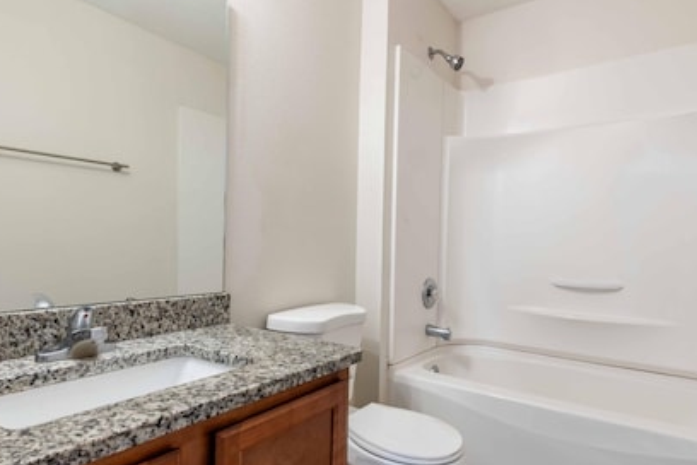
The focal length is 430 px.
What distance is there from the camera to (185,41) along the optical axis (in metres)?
1.36

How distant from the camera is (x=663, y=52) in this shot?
2.07 metres

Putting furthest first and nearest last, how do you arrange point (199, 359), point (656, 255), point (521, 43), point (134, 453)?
point (521, 43), point (656, 255), point (199, 359), point (134, 453)

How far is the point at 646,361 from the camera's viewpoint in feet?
6.48

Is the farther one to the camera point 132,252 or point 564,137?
point 564,137

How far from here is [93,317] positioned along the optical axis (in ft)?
3.50

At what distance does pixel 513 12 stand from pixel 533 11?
0.37ft

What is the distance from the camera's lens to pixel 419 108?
224 centimetres

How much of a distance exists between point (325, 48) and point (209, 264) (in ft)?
3.49

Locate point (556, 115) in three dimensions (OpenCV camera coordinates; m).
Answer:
(1.13, -0.63, 2.34)

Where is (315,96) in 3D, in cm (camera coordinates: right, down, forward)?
(-13, -56, 181)

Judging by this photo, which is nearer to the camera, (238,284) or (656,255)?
(238,284)

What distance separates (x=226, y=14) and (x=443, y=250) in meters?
1.63

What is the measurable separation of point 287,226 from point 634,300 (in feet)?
5.55

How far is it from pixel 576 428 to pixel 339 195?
4.31ft

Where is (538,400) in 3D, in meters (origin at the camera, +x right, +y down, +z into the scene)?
(0.75, 0.67, 1.64)

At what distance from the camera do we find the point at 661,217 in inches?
78.4

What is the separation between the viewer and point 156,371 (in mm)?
1073

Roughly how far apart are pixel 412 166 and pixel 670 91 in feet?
4.12

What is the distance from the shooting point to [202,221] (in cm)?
138

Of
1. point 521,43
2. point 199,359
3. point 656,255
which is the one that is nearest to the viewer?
point 199,359

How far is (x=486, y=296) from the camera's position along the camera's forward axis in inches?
95.3
